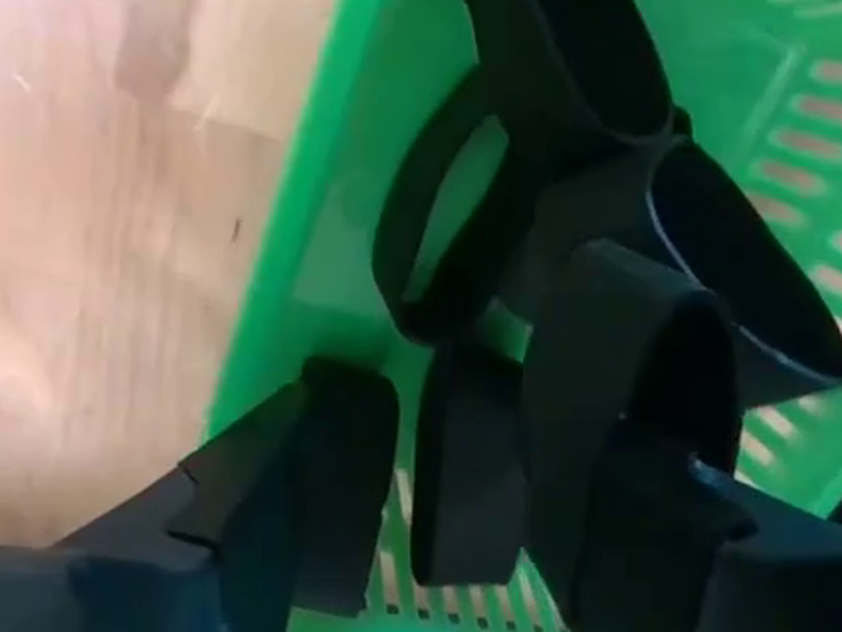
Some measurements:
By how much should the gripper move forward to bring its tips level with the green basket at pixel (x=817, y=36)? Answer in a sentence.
Along the gripper's pointing direction, the green basket at pixel (x=817, y=36) lies ahead of the fingertips by 3.5 centimeters.
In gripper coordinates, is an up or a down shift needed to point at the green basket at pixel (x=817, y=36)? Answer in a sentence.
To aim directly at the green basket at pixel (x=817, y=36), the end effector must shift, in its own frame, up.
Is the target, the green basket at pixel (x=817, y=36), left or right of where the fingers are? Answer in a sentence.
The green basket at pixel (x=817, y=36) lies to the gripper's right.
